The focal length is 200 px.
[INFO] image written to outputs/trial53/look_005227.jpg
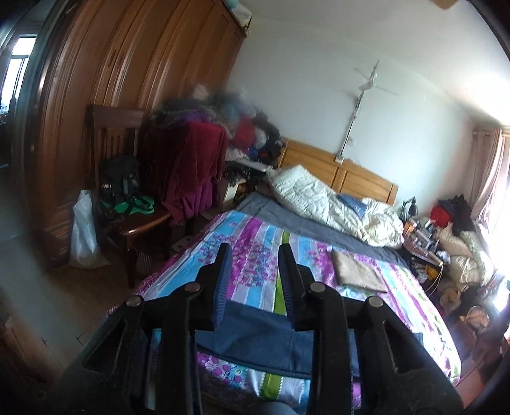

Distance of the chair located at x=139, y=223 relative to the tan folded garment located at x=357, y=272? It comes to 1.037 metres.
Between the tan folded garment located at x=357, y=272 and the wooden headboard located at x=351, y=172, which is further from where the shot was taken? The wooden headboard sits farther back.
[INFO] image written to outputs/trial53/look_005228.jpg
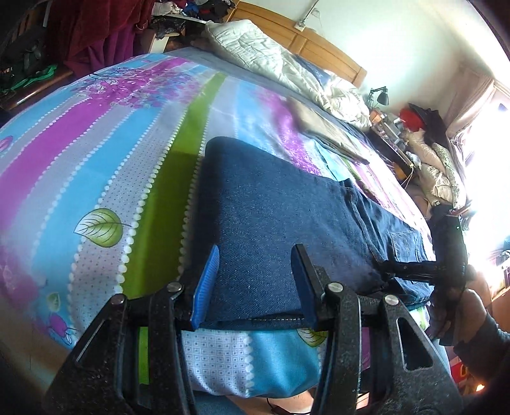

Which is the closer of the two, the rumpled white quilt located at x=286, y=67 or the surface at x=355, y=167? The surface at x=355, y=167 is the nearer one.
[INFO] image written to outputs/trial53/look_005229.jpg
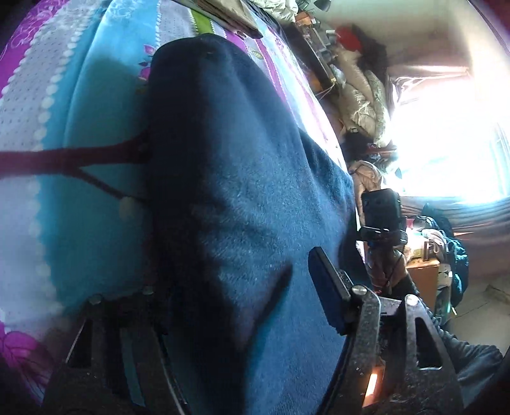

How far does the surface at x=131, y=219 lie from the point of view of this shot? About 0.097 metres.
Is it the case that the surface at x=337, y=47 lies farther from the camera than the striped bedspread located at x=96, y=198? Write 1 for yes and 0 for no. 1
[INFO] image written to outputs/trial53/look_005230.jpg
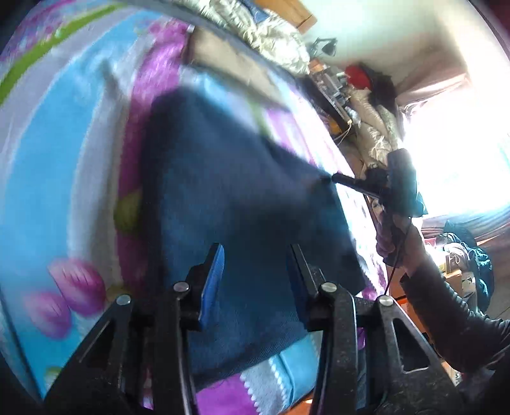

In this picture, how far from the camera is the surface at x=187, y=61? I'd say 0.283 metres.
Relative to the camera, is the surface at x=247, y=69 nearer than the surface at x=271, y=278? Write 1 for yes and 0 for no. 0
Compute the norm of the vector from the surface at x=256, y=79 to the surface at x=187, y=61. About 0.227 metres apart.
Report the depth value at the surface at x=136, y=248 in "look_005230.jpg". Around 0.121 metres.
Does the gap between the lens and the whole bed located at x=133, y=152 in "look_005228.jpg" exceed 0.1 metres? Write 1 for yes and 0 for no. 1
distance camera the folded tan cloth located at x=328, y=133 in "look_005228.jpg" Roughly 0.515 metres.
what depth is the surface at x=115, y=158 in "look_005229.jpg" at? Around 0.095 metres.
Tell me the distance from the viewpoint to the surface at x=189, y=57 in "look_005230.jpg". Around 0.286 metres.
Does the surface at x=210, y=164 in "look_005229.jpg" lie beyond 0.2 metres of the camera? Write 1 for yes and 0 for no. 0
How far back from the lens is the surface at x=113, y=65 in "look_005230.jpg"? The surface at x=113, y=65 in "look_005230.jpg" sits about 0.170 metres away.
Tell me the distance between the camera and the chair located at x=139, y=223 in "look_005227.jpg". Around 0.784 metres.
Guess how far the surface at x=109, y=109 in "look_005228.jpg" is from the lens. It's 0.217 metres away.
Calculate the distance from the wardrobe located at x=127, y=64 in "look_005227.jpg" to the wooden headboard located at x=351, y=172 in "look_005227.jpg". Estimated: 1.920 metres.
